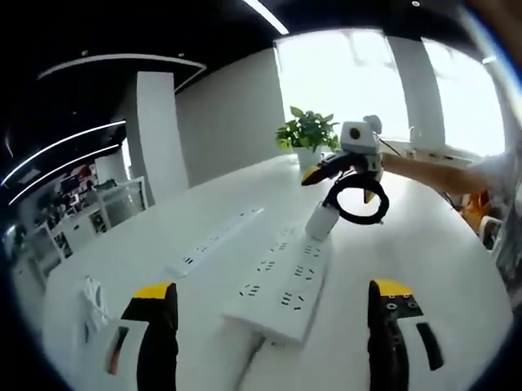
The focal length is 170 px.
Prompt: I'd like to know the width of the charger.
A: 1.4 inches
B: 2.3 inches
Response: A: 1.4 inches

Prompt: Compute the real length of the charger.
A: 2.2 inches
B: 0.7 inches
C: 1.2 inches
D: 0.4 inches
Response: A: 2.2 inches

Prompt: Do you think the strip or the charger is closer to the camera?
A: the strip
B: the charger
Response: A: the strip

